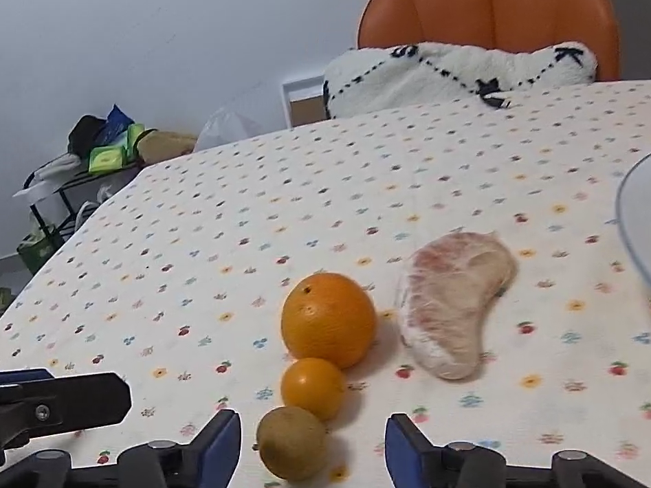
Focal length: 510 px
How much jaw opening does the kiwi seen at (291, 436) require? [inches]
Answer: 1.0 inches, roughly.
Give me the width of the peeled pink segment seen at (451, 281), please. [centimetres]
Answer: The peeled pink segment seen at (451, 281): about 4.0 centimetres.
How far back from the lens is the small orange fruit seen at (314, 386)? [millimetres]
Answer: The small orange fruit seen at (314, 386) sits about 194 millimetres away.
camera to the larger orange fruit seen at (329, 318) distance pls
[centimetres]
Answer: Close to 20.8 centimetres.
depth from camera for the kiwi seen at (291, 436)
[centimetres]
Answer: The depth is 17.2 centimetres.
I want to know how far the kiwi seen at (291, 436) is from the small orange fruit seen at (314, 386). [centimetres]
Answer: I get 2.7 centimetres.
